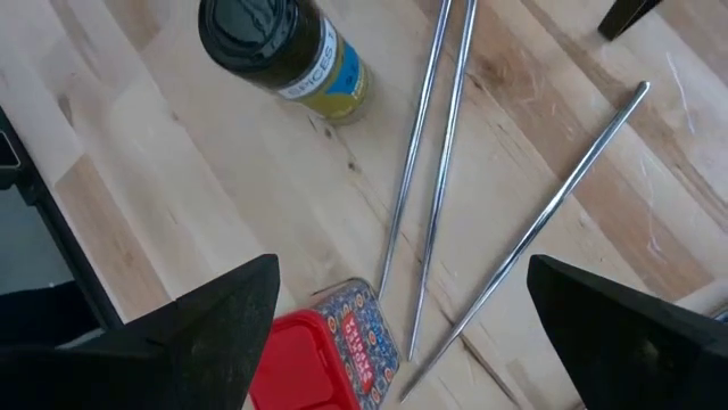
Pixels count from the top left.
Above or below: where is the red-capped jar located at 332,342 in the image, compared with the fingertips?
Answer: Below
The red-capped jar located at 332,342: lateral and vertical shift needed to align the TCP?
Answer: Left by 2.7 centimetres / down by 5.6 centimetres
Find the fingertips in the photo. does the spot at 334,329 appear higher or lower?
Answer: Lower
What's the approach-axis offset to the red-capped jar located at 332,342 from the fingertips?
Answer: 3.4 centimetres
